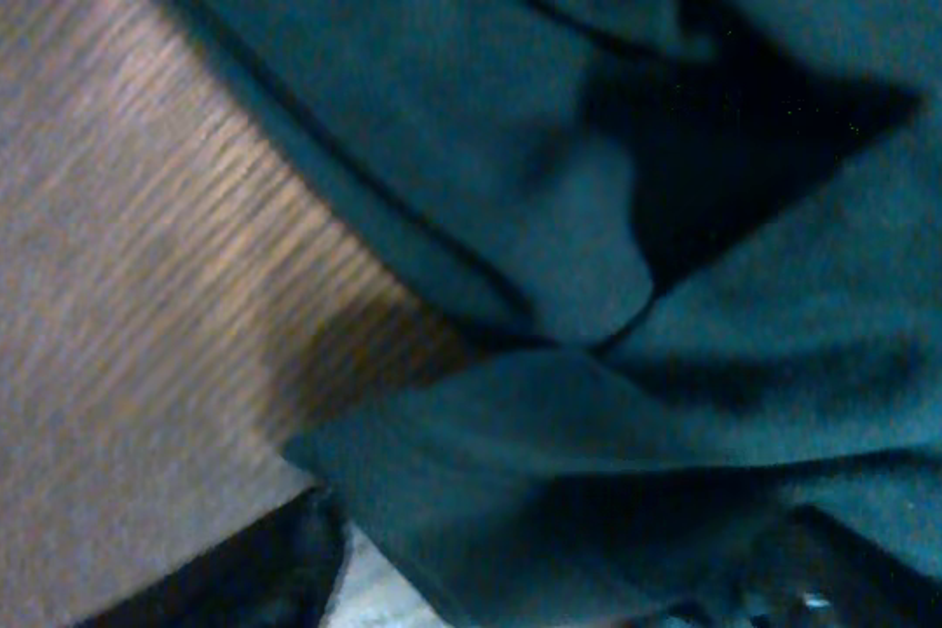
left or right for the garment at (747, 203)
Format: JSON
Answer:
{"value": "right"}
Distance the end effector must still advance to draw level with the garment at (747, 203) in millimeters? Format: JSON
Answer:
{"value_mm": 6}
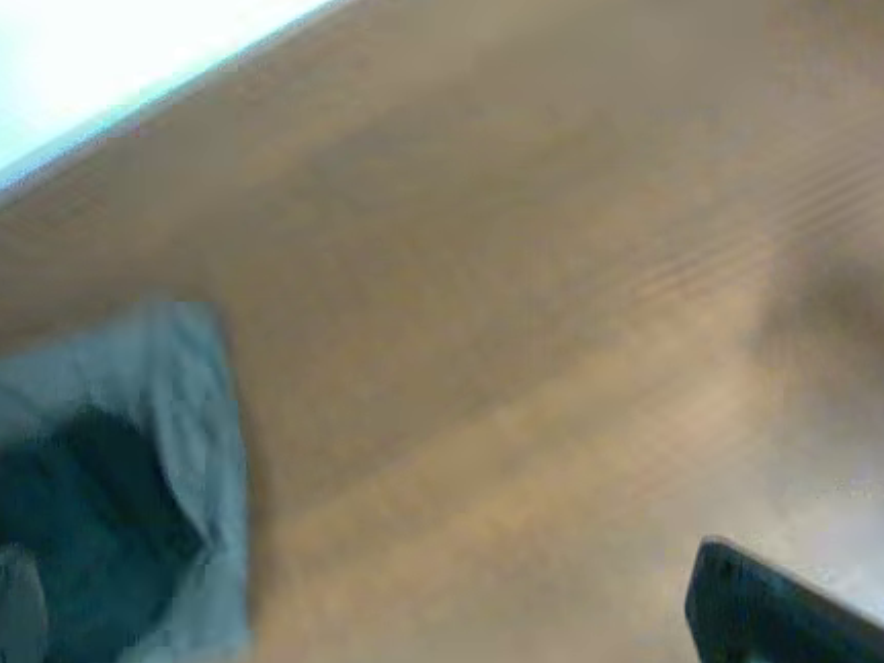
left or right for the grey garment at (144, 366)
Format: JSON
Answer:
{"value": "left"}
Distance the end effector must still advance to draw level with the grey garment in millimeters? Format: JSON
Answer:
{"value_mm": 368}
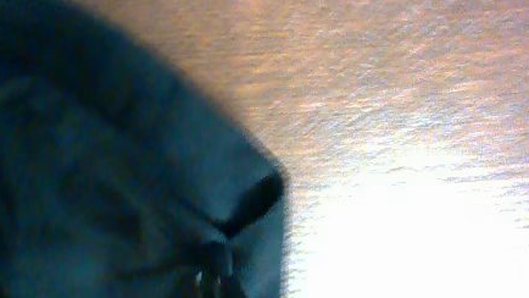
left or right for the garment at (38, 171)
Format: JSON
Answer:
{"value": "left"}
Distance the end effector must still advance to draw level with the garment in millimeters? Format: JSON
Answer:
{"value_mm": 33}
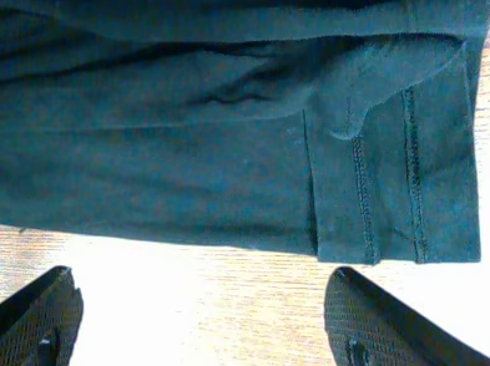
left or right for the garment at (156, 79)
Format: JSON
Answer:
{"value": "left"}
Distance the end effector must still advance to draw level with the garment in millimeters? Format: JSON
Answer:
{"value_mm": 128}
